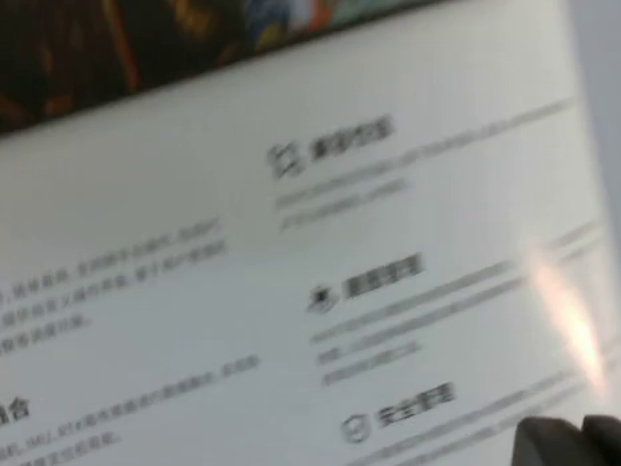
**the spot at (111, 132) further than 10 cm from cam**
Yes.

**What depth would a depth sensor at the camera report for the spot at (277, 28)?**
19.2 cm.

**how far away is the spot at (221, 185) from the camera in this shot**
18.8 cm.

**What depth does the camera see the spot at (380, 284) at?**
20.1 cm.

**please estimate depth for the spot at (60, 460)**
18.0 cm.

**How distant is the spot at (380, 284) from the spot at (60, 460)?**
8.7 cm.

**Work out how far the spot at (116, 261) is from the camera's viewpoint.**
18.2 cm.

